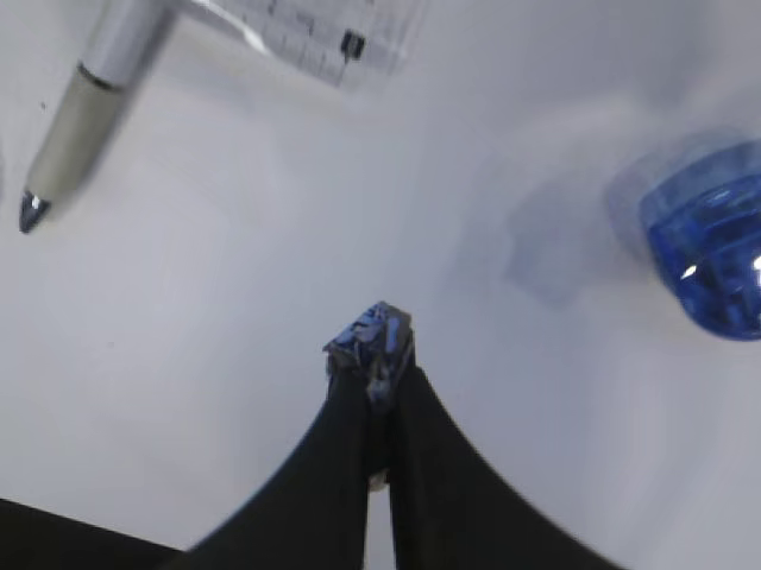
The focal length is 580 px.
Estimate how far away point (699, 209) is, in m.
0.15
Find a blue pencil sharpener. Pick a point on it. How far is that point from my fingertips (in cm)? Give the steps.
Where the fingertips would meet: pixel (377, 384), depth ~ 12.1 cm
Blue pencil sharpener: pixel (704, 234), depth ~ 14.7 cm
Ahead = object depth - fingertip depth = 14.7 - 12.1 = 2.6 cm
Right of the fingertips ~ 8.1 cm
Down from the fingertips ~ -3.2 cm
Straight-line distance = sqrt(ahead**2 + right**2 + down**2) = sqrt(2.6**2 + 8.1**2 + (-3.2)**2) = 9.1 cm
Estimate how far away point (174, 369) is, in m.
0.20
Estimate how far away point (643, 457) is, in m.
0.20
